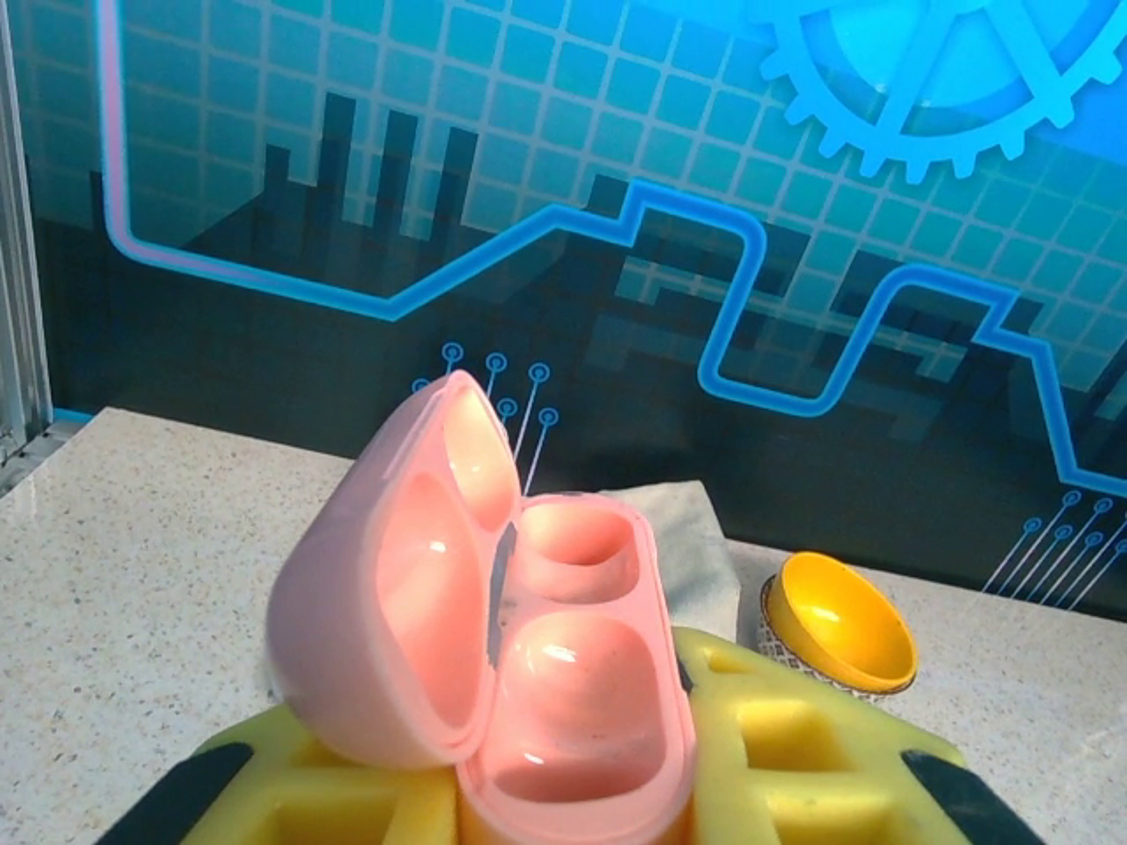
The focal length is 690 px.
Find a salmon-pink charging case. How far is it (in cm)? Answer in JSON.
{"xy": [476, 629], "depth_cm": 7.0}
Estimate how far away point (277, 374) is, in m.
0.57
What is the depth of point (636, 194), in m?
0.51
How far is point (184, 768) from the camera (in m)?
0.06
